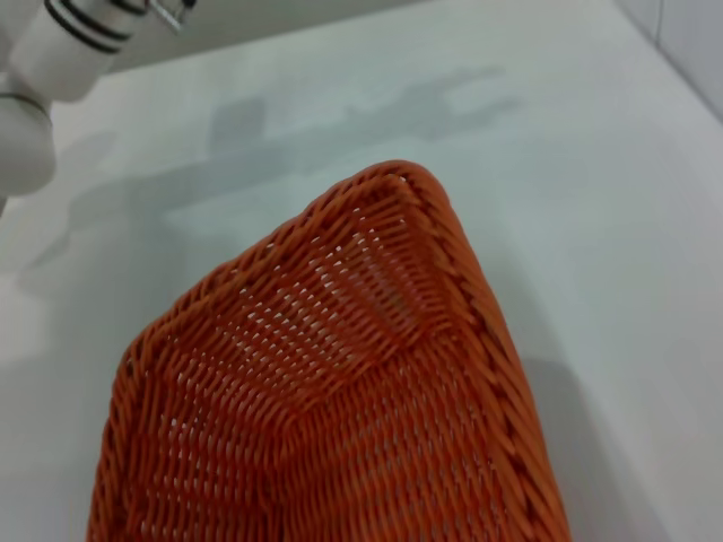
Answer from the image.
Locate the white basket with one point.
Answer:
Not in frame.
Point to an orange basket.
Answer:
340,374
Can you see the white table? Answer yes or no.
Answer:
Yes.
